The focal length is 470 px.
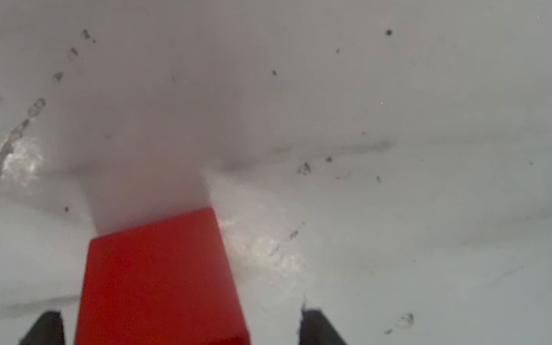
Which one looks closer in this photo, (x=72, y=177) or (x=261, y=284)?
(x=72, y=177)

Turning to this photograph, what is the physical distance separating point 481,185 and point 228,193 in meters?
0.07

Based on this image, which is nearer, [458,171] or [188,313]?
[188,313]

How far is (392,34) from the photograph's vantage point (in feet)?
0.38

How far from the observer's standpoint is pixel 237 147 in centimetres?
11.7

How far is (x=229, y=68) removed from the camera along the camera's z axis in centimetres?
10.8

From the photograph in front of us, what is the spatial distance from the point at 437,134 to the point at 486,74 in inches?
0.71

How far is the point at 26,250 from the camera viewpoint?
11.5 cm

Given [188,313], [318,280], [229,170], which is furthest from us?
[318,280]

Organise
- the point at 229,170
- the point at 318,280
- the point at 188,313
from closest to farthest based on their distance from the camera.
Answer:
the point at 188,313, the point at 229,170, the point at 318,280

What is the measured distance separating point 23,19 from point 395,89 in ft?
0.29

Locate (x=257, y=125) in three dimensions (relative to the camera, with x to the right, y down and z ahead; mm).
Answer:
(-5, -11, 116)

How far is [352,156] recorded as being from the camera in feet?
0.42

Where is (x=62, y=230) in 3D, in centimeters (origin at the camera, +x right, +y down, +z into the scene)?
(-5.4, 1.4, 11.5)

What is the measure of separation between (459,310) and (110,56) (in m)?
0.12

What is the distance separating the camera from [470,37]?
120 millimetres

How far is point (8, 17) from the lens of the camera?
0.09 metres

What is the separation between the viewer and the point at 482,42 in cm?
12.1

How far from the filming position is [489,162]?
0.453ft

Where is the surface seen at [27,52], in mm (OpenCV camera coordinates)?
(-55, -24, 94)

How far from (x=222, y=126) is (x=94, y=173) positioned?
0.03m

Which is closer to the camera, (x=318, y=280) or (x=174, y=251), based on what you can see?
(x=174, y=251)
